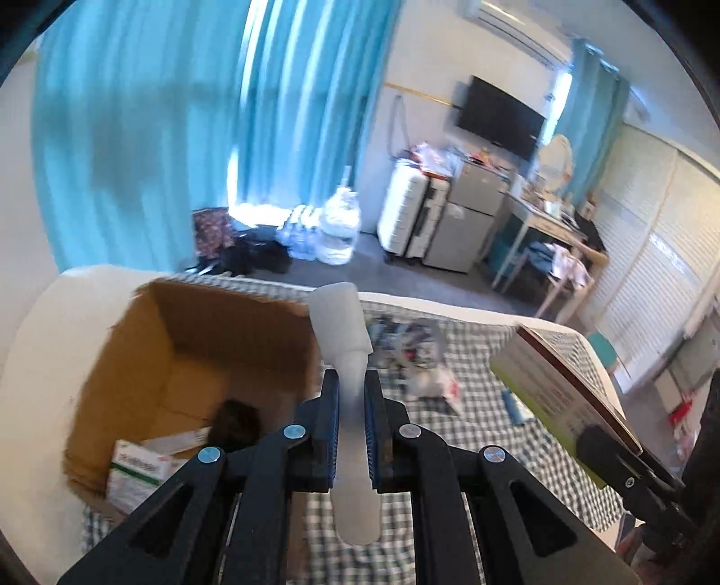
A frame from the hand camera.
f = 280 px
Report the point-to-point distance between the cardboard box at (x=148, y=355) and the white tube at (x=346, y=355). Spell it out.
thirty-one centimetres
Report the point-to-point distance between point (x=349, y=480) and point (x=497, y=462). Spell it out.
seven centimetres
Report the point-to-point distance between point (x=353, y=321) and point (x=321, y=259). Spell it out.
one hundred fifty-three centimetres
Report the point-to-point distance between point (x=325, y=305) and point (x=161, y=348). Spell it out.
thirty-two centimetres
